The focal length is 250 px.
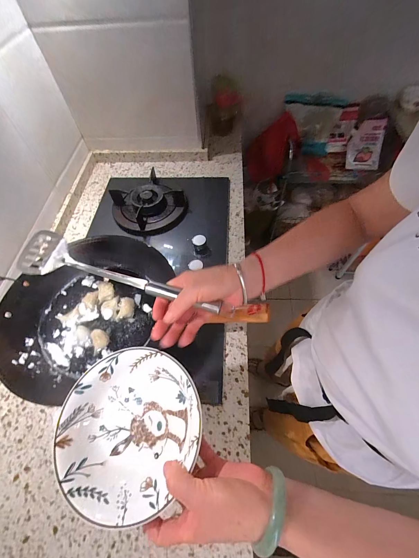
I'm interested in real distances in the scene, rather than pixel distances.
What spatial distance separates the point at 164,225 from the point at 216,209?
19.3 cm

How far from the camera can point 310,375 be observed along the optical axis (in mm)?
406

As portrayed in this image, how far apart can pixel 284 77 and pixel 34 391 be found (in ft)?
4.307

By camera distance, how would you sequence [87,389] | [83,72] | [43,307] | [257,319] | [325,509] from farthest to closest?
1. [83,72]
2. [43,307]
3. [257,319]
4. [87,389]
5. [325,509]

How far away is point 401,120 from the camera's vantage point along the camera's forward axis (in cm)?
103.3

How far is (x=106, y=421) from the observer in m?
0.327

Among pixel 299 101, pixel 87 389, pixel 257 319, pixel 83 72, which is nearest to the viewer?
pixel 87 389

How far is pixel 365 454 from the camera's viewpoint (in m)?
0.339

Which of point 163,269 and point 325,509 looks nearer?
point 325,509

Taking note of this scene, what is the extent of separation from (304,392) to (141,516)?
0.286 metres

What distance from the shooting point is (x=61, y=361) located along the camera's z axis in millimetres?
487

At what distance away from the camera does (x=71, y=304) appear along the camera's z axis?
0.555m

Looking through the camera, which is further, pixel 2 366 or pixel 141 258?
pixel 141 258

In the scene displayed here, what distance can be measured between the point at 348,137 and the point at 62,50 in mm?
1153

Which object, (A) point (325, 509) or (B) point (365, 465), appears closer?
(A) point (325, 509)

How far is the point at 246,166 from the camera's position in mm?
1117

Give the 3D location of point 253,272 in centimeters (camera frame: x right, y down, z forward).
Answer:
(6.0, -0.8, 33.0)

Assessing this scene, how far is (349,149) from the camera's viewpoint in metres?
1.071

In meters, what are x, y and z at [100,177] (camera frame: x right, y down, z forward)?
(-0.410, -0.385, 0.931)

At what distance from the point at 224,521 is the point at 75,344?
41.4 cm

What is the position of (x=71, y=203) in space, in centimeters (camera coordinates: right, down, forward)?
(-46.2, -25.2, 82.6)

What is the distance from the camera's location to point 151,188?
815mm

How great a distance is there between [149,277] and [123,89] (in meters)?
0.647
